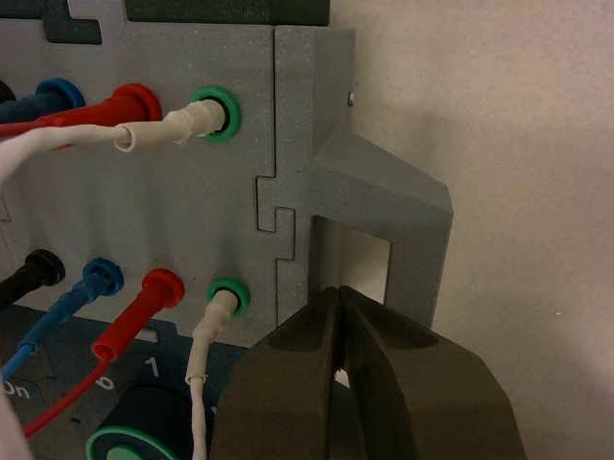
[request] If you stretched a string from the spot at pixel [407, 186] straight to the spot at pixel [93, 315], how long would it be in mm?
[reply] 121
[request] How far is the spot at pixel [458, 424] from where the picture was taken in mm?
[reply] 69
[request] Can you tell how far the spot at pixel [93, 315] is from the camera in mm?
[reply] 149
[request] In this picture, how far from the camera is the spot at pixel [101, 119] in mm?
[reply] 92
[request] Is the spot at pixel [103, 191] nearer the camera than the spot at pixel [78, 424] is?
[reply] yep
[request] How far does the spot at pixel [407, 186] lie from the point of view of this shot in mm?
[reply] 106
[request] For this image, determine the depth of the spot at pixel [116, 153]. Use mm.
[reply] 117
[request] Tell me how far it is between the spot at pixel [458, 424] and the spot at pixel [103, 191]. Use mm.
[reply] 113
